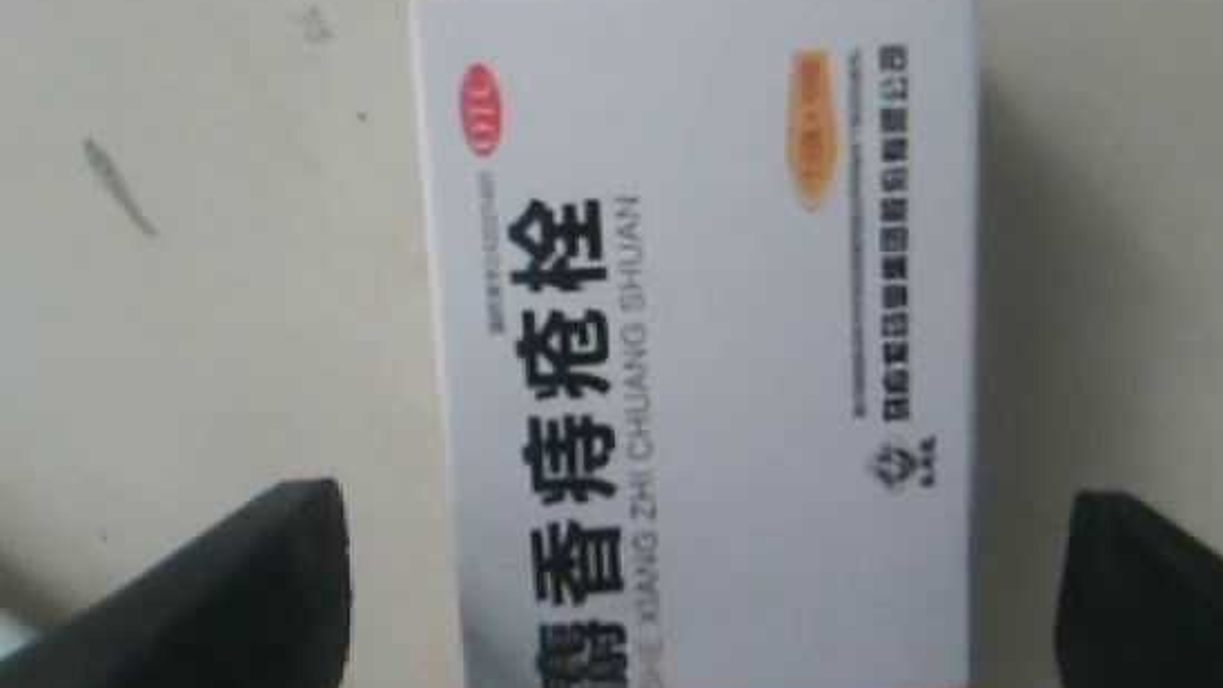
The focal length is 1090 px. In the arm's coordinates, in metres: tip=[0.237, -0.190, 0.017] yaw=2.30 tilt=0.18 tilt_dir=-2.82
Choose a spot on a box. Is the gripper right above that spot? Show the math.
Box: pixel (702, 348)
Spot straight below the gripper: (723, 562)
Error right in the image ≈ -0.003 m
Error up in the image ≈ 0.024 m
Image right, in the arm's axes = (cos(yaw), sin(yaw)) = (cos(2.30), sin(2.30)) = (-0.666, 0.746)
Image up, in the arm's axes = (-sin(yaw), cos(yaw)) = (-0.746, -0.666)
Move = error right × image right + error up × image up = -0.003 × (-0.666, 0.746) + 0.024 × (-0.746, -0.666) = (-0.016, -0.018) m
Target = tip + move = (0.237, -0.190) + (-0.016, -0.018) = (0.221, -0.208) m
Length of the move = √((-0.016)² + (-0.018)²) = 0.024 m
Lined up (within 0.02 m)? 0.024 ≥ 0.02, so no
